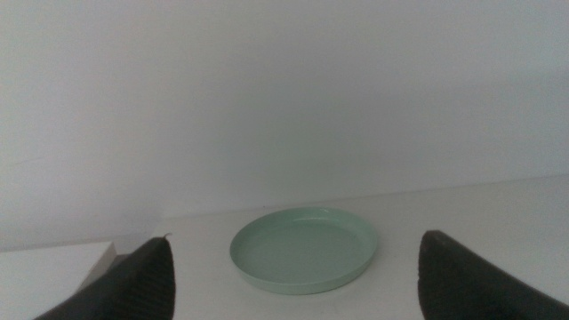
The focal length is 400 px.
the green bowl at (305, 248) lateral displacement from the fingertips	2.5 cm right
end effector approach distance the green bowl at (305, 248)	35.6 cm
